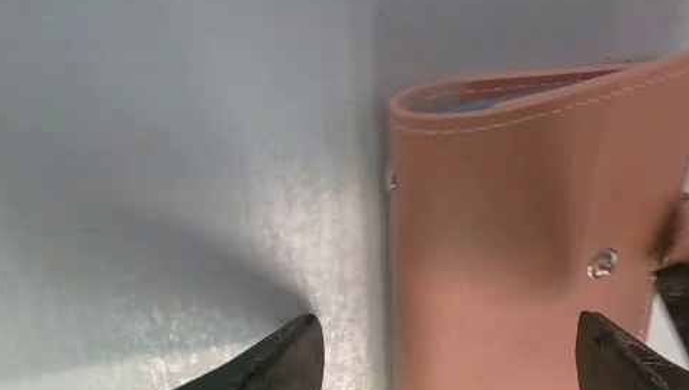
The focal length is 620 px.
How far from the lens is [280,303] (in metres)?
0.144

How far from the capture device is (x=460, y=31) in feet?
0.401

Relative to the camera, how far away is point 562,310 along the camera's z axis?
0.145m

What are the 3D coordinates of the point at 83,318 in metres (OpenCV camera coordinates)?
(-0.050, 0.024, 0.130)

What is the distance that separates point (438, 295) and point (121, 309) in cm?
6.4

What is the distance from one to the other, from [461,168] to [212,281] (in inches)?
2.27

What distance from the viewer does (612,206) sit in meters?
0.132

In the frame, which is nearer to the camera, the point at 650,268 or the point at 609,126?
the point at 609,126

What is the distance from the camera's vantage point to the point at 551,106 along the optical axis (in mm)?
112

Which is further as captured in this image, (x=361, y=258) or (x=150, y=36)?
(x=361, y=258)

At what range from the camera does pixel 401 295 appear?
14.0 centimetres

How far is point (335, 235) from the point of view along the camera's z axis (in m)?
0.139

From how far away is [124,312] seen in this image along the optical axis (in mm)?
132

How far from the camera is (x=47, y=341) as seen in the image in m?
0.130

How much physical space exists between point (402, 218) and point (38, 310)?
0.071 meters

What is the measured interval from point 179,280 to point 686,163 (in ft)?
0.374

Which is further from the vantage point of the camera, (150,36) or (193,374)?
(193,374)

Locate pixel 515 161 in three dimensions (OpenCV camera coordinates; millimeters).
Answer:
(33, -6, 117)

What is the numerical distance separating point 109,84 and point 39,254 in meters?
0.034

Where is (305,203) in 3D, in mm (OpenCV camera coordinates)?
(-7, 2, 132)
